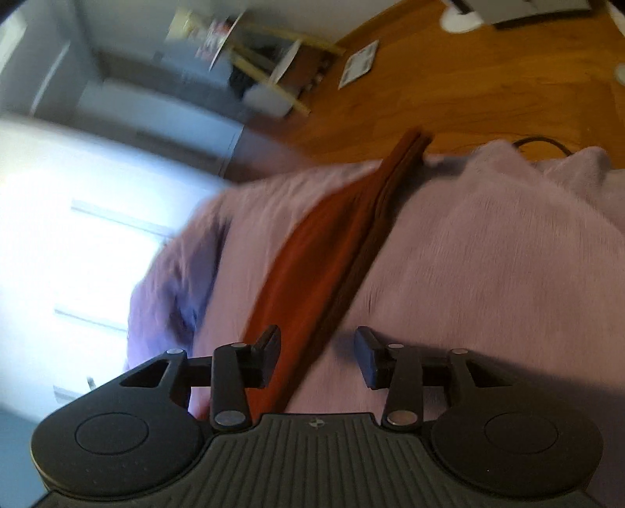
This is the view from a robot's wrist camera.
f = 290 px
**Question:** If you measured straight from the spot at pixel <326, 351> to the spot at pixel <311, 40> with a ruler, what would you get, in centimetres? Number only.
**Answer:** 202.0

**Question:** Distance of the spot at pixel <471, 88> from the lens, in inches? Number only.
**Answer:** 28.3

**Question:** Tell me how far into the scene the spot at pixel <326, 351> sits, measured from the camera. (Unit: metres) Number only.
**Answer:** 0.180

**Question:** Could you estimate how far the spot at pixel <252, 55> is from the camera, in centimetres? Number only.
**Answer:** 164.0

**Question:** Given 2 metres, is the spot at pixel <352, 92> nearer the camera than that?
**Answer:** Yes

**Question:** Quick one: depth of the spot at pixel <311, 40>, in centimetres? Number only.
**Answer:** 151.1

